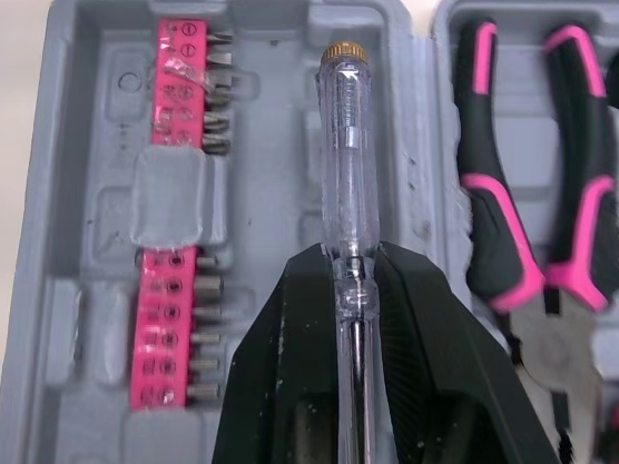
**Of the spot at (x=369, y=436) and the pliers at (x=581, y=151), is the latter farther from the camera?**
yes

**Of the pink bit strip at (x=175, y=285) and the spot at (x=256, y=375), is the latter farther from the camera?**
no

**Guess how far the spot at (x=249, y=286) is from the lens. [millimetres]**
about 138 mm

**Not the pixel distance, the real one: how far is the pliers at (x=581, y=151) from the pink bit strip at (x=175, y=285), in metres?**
about 0.135 m

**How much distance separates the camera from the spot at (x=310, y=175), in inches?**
about 5.6 in

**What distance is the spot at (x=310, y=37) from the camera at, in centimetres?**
about 14.7 cm

